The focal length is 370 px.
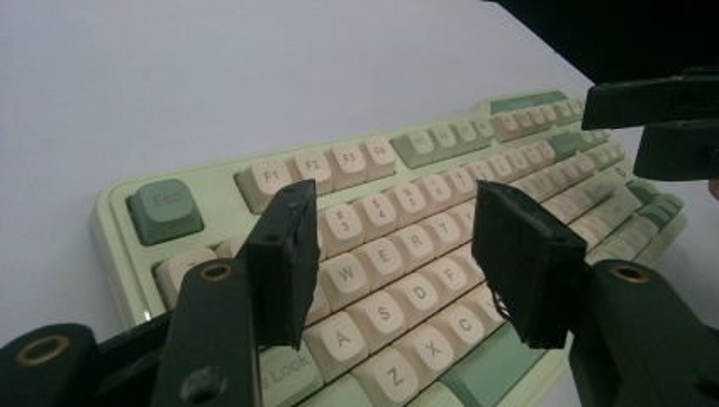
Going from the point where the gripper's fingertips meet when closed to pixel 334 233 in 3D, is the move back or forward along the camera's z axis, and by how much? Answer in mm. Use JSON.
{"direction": "forward", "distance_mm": 28}

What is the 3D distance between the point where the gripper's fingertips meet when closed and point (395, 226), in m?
0.050

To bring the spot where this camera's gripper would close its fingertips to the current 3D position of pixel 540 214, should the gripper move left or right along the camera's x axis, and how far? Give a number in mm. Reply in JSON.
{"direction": "right", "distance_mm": 30}

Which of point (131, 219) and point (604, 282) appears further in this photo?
point (131, 219)

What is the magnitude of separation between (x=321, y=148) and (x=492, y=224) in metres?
0.090

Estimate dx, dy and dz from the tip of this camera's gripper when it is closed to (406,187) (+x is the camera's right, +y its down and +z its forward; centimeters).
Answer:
(1.1, -0.9, 5.6)

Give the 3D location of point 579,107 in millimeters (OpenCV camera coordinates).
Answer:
(182, -80, 304)

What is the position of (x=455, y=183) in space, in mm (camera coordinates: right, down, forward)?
(48, -10, 185)

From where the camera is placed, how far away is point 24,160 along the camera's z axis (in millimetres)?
150

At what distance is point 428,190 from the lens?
0.569 feet

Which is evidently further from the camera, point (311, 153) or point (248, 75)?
point (248, 75)

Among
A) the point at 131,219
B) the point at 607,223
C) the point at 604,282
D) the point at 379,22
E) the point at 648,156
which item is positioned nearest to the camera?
the point at 604,282

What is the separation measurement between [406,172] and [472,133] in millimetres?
56

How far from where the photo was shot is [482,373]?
132mm

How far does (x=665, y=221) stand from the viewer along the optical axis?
0.834ft

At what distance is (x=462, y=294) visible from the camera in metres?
0.156

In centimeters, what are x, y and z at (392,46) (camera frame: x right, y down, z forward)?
(3.0, -14.4, 33.6)

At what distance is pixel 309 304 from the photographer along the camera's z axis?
92mm

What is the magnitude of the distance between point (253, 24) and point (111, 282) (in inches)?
8.56

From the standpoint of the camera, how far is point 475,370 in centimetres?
13.2

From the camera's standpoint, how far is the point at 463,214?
6.98 inches

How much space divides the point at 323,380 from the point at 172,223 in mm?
68

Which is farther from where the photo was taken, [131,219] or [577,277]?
[131,219]

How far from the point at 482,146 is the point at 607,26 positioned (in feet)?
1.790

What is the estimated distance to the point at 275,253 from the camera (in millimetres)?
73

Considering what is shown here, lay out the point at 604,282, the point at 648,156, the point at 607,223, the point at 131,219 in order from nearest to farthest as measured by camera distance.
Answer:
the point at 604,282 < the point at 131,219 < the point at 648,156 < the point at 607,223

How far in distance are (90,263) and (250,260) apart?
0.327 feet
